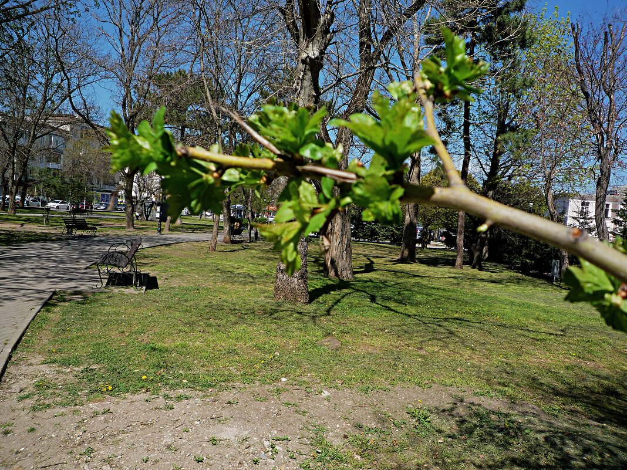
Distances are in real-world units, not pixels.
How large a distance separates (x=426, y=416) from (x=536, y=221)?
5121 millimetres

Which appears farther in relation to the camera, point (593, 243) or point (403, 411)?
point (403, 411)

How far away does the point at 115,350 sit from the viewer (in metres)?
6.62

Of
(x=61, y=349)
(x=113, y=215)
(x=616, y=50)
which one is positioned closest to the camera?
(x=61, y=349)

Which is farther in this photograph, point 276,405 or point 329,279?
point 329,279

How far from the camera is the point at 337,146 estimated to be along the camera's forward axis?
0.92 metres

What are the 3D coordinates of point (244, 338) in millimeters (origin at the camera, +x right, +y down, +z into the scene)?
(-1206, 1817, 7633)

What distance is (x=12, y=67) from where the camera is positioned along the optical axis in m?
23.8

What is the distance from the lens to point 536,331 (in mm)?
10039

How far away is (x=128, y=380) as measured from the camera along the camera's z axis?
5.58 meters

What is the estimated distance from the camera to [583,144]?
15.9 meters

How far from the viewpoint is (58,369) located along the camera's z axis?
582cm

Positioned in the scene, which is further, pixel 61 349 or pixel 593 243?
pixel 61 349

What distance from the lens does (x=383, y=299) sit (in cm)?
1224

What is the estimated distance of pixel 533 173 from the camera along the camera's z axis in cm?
1923

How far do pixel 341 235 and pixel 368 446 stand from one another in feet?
33.6

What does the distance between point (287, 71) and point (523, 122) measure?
10.8 m

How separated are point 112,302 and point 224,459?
254 inches

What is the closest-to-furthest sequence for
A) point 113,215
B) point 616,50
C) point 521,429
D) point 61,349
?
point 521,429 < point 61,349 < point 616,50 < point 113,215

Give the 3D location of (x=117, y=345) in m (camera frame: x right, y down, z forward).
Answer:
(-3.05, 1.73, 6.79)

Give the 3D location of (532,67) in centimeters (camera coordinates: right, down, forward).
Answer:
(944, -723, 1878)

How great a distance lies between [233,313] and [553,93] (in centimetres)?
1506

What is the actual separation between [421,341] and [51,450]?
6.27 m
